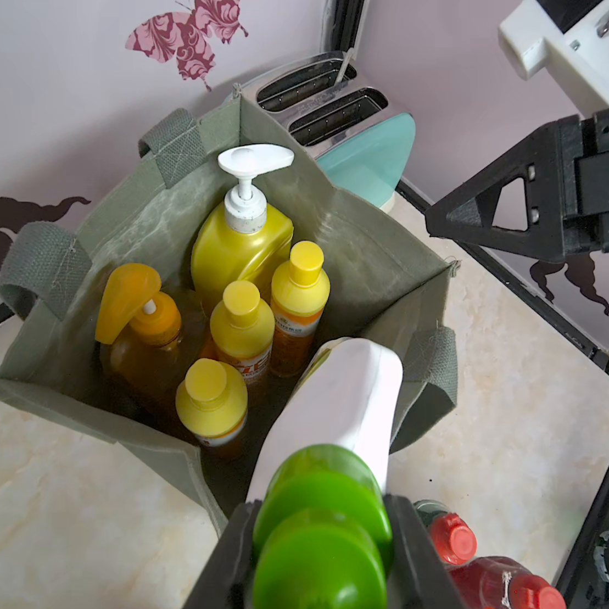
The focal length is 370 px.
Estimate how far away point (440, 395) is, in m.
0.247
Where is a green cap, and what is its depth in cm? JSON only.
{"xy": [320, 529], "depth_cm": 6.9}
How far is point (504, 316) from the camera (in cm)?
61.0
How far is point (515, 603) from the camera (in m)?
0.271
